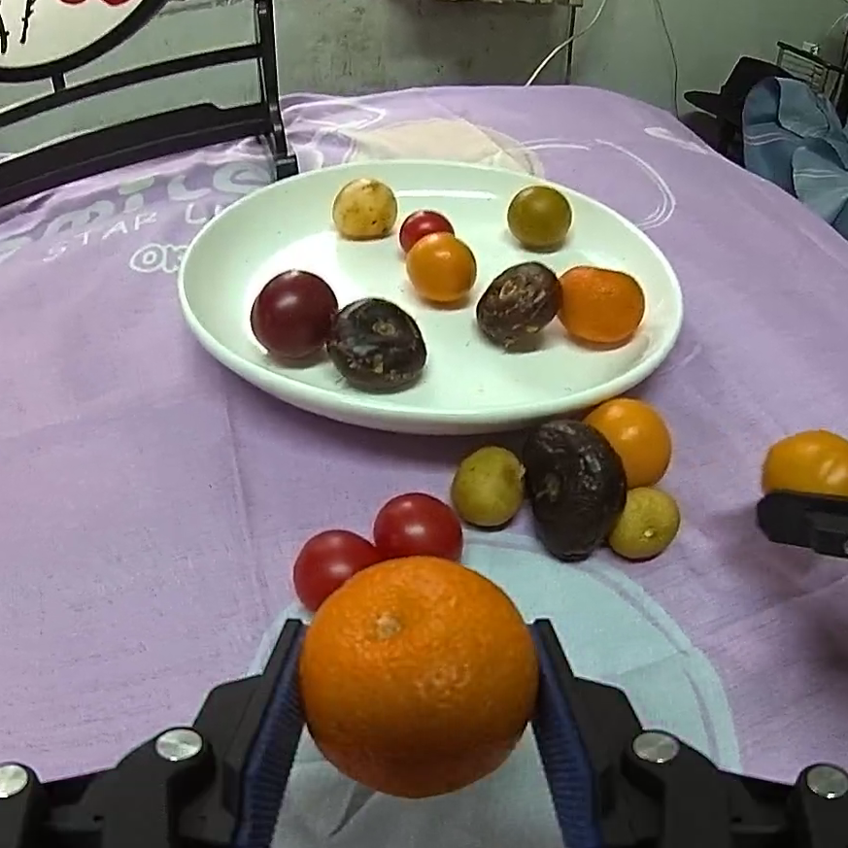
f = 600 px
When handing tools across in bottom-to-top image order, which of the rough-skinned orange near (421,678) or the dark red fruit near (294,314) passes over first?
the rough-skinned orange
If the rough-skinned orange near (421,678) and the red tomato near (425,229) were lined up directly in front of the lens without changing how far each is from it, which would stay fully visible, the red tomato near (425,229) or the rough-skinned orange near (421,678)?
the rough-skinned orange
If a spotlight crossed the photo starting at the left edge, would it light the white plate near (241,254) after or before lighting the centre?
before
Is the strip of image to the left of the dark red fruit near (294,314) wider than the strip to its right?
no
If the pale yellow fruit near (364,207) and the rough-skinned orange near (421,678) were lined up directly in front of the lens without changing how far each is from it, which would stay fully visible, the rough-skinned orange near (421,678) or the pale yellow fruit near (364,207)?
the rough-skinned orange
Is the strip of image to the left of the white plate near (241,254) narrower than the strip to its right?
yes
